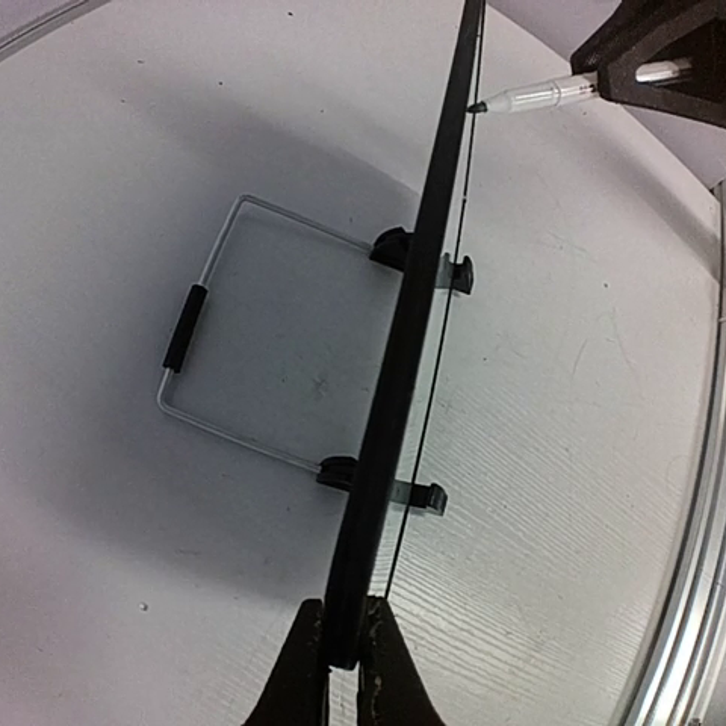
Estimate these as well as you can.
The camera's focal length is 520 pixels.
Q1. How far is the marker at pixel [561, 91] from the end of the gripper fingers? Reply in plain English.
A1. The marker at pixel [561, 91] lies roughly 17.1 cm from the fingertips.

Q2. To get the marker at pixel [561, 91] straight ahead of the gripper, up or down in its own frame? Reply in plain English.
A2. In gripper coordinates, pointing straight at the marker at pixel [561, 91] requires the gripper to move up.

